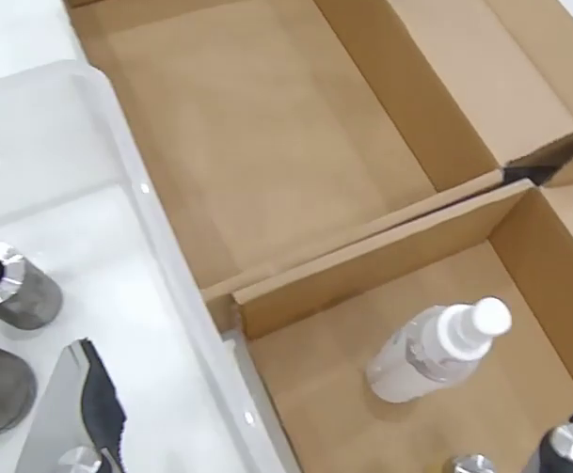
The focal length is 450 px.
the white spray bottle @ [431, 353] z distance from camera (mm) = 193
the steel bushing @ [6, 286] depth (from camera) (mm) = 261
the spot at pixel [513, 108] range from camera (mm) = 350
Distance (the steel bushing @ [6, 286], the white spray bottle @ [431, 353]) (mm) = 229
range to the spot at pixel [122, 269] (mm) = 320
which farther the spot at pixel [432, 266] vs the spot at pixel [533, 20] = spot at pixel [533, 20]
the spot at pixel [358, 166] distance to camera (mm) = 359
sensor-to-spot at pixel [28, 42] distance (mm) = 410
